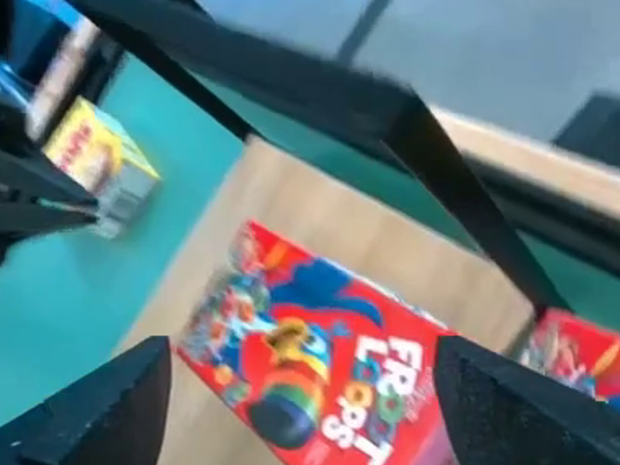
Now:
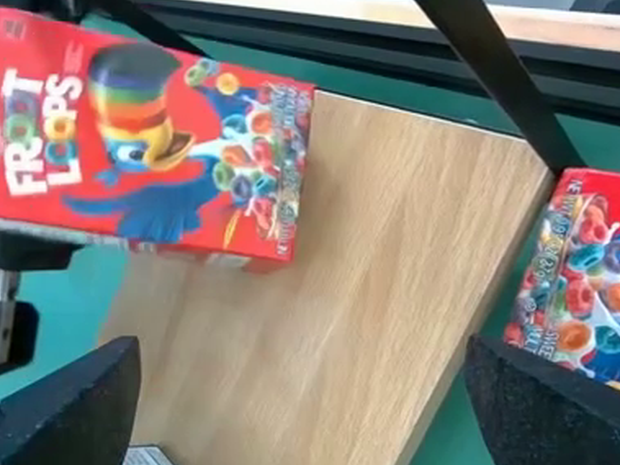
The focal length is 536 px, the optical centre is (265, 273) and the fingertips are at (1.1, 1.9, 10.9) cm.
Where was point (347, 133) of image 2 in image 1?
[368, 232]
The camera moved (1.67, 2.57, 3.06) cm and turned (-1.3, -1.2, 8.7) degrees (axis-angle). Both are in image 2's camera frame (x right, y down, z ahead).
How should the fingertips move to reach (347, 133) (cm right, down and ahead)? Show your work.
Match in image 1: (368, 232)
Lens distortion: small
With the camera's turn undone = (368, 232) rotated by (1.3, 1.2, -8.7) degrees = (372, 204)
Parallax in y = 204 - 133 = 71 px
Pixels from centre = 204 - 273 = -69 px
Depth = (focal length * move down - pixels from centre * move ahead) / parallax = (536 * 2.57 - (-69) * 3.06) / 71 = (1377.52 - (-211.14)) / 71 = 1588.66 / 71 = 22.4 cm
Right of the camera = (x - centre x) * depth / focal length = (347 - 265) * 22.4 / 536 = 3.4 cm
Down from the camera = (y - centre y) * depth / focal length = (133 - 273) * 22.4 / 536 = -5.9 cm
Offset = (right, down, depth) - fingertips = (3.4, -5.9, 22.4) - (1.1, 1.9, 10.9) = (2.3, -7.8, 11.5) cm
Between the fingers? no
